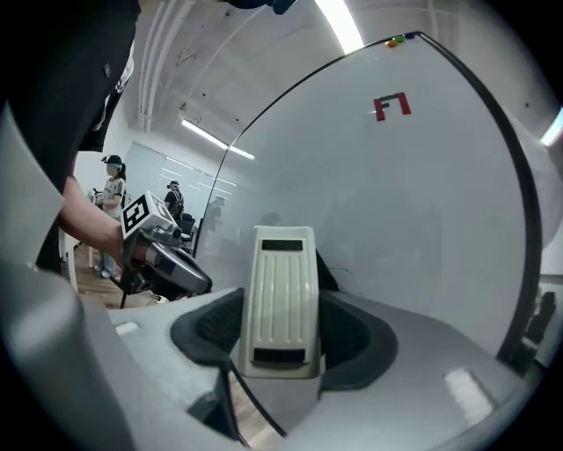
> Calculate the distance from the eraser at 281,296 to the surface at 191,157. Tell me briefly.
Best guess: 376.5 cm.
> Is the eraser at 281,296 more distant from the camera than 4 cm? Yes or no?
yes
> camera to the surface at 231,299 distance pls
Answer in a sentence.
The camera is 7.2 cm from the surface at 231,299.
